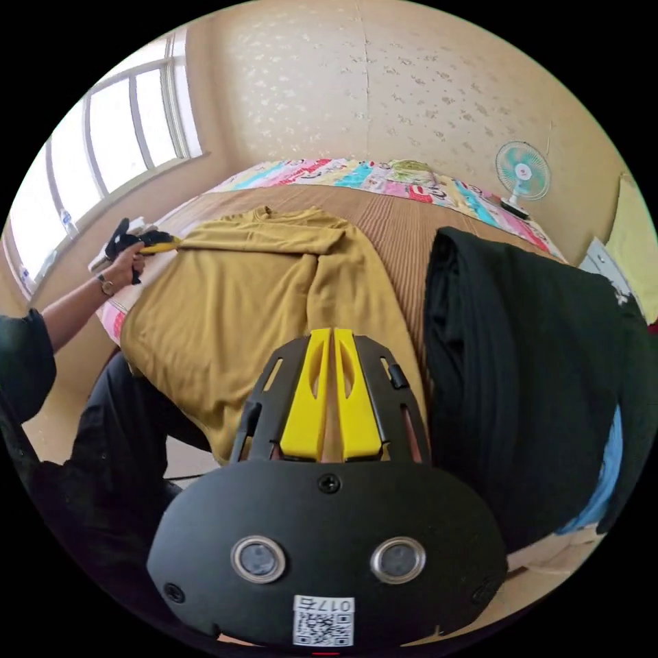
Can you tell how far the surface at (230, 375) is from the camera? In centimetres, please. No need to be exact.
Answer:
27 cm
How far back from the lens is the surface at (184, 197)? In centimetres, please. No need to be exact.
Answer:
123 cm
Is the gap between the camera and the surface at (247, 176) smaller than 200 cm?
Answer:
yes
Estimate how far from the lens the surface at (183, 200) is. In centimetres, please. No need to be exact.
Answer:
123 cm
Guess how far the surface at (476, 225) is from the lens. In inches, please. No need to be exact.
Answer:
23 in
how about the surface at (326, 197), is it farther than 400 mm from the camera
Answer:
yes
